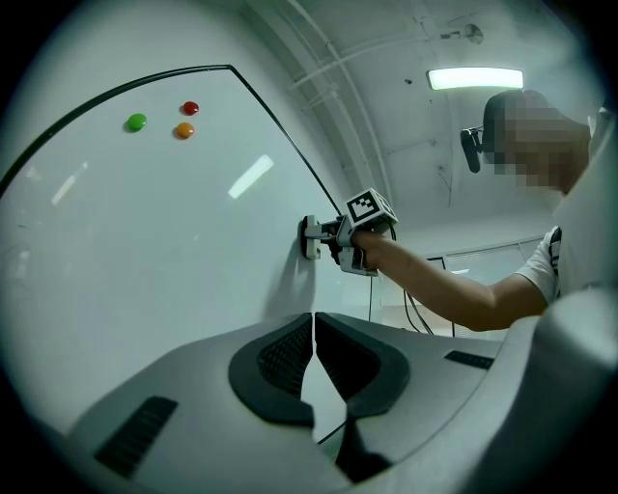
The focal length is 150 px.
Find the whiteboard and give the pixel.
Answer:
(146, 242)

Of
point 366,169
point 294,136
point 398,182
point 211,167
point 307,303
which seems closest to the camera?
point 211,167

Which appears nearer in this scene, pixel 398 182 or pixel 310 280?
pixel 310 280

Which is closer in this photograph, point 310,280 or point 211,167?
point 211,167

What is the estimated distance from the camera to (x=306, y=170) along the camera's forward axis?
448 mm

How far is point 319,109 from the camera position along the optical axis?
1.52 metres

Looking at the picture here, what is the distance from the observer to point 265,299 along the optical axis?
0.25 metres

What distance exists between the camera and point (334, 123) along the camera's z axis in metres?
1.63

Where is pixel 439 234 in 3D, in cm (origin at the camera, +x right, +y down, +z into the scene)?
(203.4, -14.9, 184.7)

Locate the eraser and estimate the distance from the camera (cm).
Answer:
(311,238), 35.2 cm

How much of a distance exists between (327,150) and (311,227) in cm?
184.4

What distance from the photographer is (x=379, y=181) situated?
223.3 centimetres

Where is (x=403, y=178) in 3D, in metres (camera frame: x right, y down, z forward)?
(1.574, -1.113, 2.109)

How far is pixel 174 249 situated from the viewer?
148 mm

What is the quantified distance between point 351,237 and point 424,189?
2865 millimetres

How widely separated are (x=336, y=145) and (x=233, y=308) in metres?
2.37

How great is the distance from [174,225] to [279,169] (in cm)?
27.2

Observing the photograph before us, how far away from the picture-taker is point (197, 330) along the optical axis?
0.15m

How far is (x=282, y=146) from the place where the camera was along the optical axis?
14.31 inches
